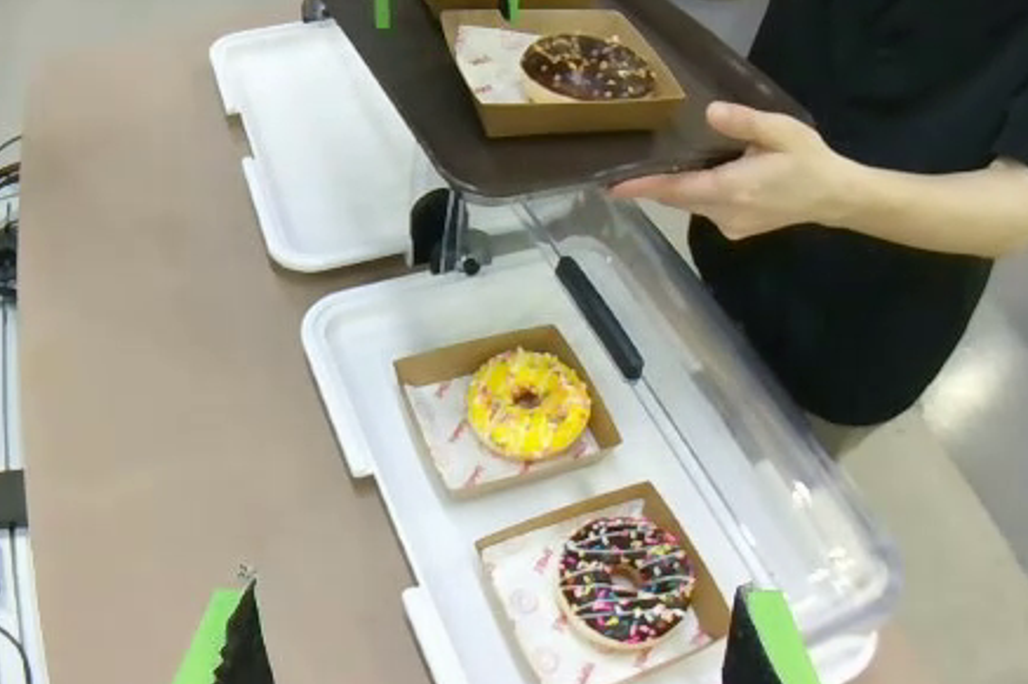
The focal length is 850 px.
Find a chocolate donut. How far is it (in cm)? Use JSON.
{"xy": [629, 548], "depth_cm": 55.8}
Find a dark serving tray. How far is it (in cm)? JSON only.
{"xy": [410, 59], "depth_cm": 58.4}
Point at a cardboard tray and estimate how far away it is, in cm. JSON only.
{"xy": [457, 360], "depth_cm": 68.3}
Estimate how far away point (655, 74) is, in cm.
55.6
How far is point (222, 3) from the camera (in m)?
2.935
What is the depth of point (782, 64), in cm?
71.4
